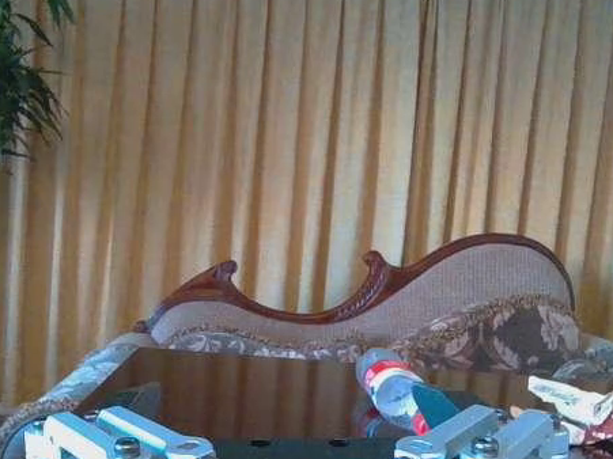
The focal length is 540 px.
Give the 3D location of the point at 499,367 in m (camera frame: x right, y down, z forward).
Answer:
(0.643, 0.463, 1.816)

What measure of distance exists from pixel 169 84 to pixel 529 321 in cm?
184.5

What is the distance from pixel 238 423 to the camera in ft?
1.92

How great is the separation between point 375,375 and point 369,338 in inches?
52.57

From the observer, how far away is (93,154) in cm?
248.5

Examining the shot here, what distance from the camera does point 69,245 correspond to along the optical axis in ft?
8.10

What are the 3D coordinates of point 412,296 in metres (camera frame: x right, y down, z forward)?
(0.403, 0.260, 2.079)

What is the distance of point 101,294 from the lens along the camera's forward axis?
8.168 feet

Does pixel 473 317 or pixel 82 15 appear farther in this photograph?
pixel 82 15

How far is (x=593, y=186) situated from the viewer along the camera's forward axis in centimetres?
277.5

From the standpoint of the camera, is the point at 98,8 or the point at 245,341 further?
the point at 98,8

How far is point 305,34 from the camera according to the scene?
2.61 meters

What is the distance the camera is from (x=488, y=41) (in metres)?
2.73

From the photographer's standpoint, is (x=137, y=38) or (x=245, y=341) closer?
(x=245, y=341)

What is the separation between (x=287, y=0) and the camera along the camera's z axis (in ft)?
8.53

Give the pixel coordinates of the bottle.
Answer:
(394,391)

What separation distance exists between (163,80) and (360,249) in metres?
1.23

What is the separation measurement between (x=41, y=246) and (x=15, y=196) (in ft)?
0.87
